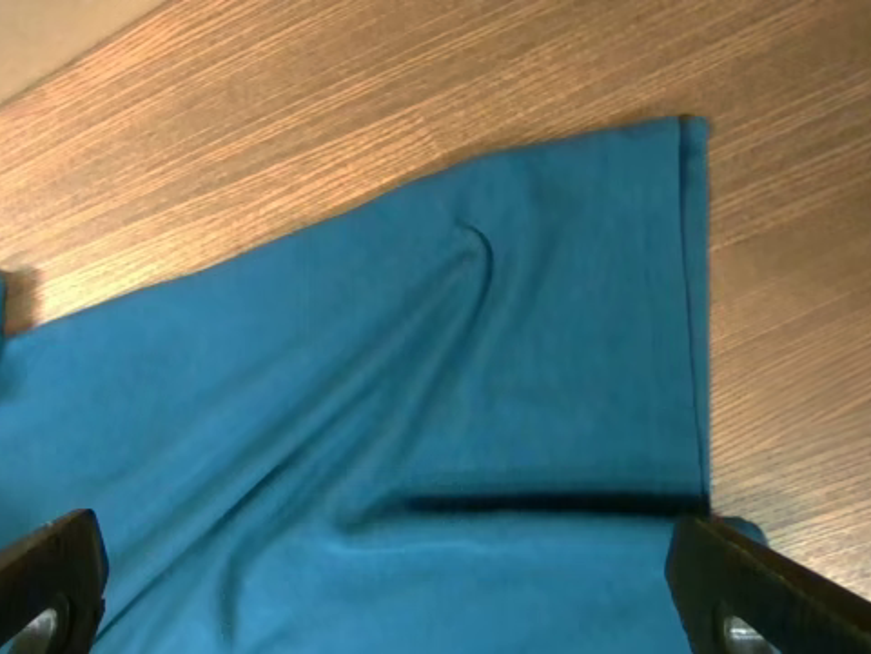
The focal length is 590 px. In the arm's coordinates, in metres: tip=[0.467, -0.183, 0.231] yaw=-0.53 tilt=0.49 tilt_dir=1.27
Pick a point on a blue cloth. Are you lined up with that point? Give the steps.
Blue cloth: pixel (371, 426)
Going straight down, the gripper lands at: (451, 408)
Offset right in the image ≈ -0.047 m
Offset up in the image ≈ -0.011 m
Image right, in the arm's axes = (cos(yaw), sin(yaw)) = (cos(-0.53), sin(-0.53)) = (0.863, -0.506)
Image up, in the arm's axes = (-sin(yaw), cos(yaw)) = (0.506, 0.863)
Move = offset right × image right + offset up × image up = -0.047 × (0.863, -0.506) + (-0.011) × (0.506, 0.863) = (-0.046, 0.014) m
New position = tip + move = (0.467, -0.183) + (-0.046, 0.014) = (0.421, -0.169) m
Length of the move = √((-0.046)² + 0.014²) = 0.048 m
Lined up (within 0.02 m)? 0.048 ≥ 0.02, so no
